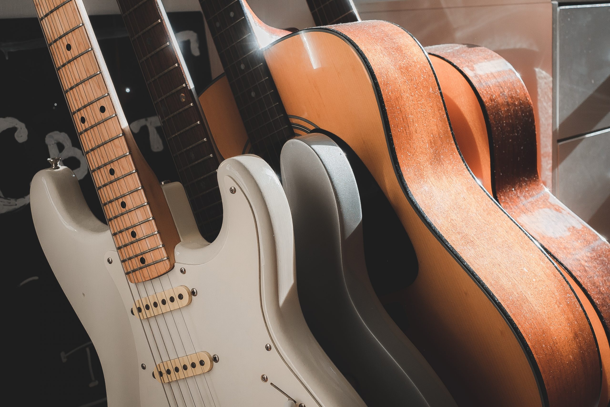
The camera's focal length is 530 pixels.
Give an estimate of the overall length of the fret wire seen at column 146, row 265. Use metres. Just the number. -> 0.055
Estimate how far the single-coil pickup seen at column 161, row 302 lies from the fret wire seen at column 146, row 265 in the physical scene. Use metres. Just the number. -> 0.046
